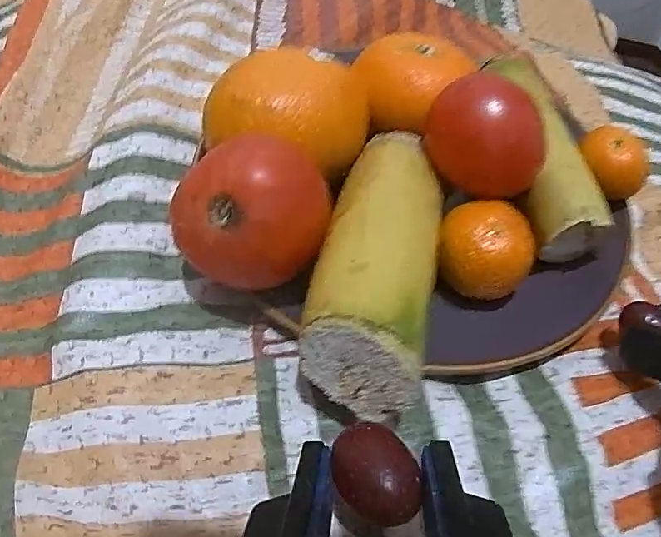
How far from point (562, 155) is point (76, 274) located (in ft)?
0.635

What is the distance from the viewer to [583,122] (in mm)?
271

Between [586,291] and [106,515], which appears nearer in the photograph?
[106,515]

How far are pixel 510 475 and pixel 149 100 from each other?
218mm

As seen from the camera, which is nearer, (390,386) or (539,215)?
(390,386)

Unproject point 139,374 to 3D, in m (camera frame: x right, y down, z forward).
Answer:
(-0.062, 0.033, 0.155)

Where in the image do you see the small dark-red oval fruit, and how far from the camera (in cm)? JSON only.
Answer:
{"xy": [376, 484], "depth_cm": 10.4}

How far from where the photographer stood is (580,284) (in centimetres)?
18.6

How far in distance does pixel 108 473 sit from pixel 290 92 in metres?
0.141

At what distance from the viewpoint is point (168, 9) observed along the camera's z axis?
0.295 m

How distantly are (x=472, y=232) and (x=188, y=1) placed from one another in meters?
0.241

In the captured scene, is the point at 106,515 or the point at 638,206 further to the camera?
the point at 638,206

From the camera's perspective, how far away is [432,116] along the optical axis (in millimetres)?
177

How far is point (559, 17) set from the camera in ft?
1.346

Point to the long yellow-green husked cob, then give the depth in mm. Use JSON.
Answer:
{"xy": [374, 283], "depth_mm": 133}

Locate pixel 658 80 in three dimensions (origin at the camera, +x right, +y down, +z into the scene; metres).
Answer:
(0.269, -0.169, 0.348)

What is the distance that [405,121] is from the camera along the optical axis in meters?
0.210

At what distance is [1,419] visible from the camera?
145 mm

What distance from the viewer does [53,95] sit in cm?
24.1
